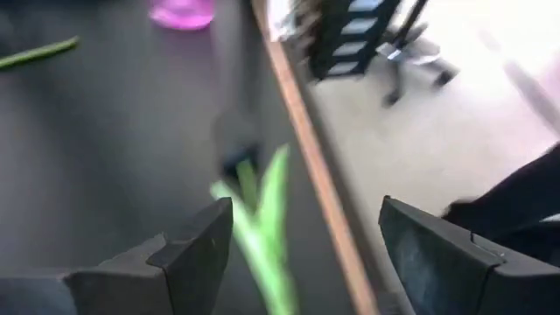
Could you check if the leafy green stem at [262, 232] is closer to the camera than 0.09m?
no
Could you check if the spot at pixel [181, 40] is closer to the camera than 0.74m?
yes
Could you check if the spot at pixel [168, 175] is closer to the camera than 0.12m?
no
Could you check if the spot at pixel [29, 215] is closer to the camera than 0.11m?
no
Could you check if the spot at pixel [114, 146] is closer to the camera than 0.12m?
no
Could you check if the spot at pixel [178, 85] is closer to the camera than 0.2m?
no
